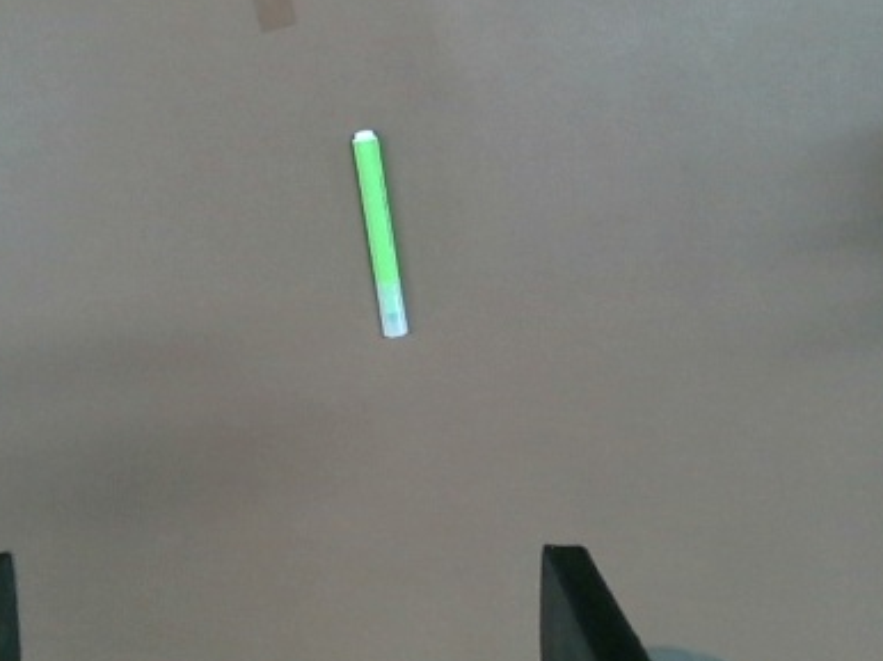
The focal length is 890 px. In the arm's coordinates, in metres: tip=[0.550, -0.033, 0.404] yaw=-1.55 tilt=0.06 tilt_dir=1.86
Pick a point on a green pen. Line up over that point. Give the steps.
Green pen: pixel (364, 145)
Going straight down, the gripper lands at: (360, 259)
Error right in the image ≈ 0.005 m
Error up in the image ≈ 0.074 m
Image right, in the arm's axes = (cos(yaw), sin(yaw)) = (cos(-1.55), sin(-1.55)) = (0.021, -1.000)
Image up, in the arm's axes = (-sin(yaw), cos(yaw)) = (1.000, 0.021)
Move = error right × image right + error up × image up = 0.005 × (0.021, -1.000) + 0.074 × (1.000, 0.021) = (0.074, -0.003) m
Target = tip + move = (0.550, -0.033) + (0.074, -0.003) = (0.624, -0.036) m
Distance to move = √(0.074² + (-0.003)²) = 0.074 m
Lined up before moving (within 0.02 m)? 0.074 ≥ 0.02, so no
